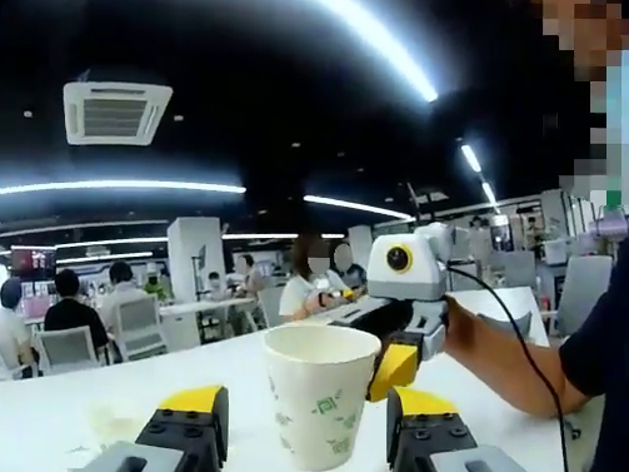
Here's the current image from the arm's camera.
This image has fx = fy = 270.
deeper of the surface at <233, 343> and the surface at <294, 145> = The surface at <294, 145>
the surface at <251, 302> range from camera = 3.3 m
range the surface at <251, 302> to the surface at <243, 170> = 1.9 m
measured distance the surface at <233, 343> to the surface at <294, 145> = 2.9 m
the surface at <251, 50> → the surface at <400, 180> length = 3.9 m
